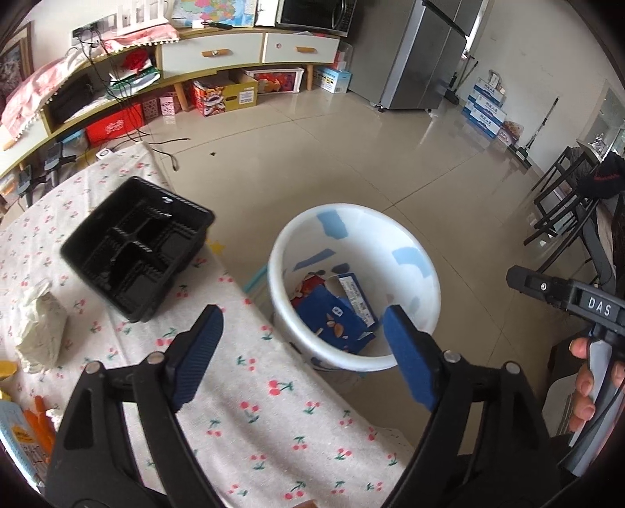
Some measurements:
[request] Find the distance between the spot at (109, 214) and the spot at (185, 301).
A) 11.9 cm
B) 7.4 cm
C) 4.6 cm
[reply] A) 11.9 cm
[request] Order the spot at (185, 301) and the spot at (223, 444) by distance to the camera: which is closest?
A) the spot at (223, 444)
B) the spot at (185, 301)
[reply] A) the spot at (223, 444)
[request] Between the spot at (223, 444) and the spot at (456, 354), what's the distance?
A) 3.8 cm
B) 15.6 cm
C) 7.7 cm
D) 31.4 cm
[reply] B) 15.6 cm
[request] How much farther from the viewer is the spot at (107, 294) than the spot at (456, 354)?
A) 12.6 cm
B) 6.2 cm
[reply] B) 6.2 cm
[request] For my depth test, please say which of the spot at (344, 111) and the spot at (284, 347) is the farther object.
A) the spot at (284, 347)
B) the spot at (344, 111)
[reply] B) the spot at (344, 111)
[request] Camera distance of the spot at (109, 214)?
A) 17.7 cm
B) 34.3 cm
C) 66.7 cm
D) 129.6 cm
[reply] A) 17.7 cm
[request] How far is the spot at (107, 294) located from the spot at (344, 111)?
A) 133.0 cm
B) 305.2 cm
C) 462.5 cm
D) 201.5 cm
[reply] A) 133.0 cm
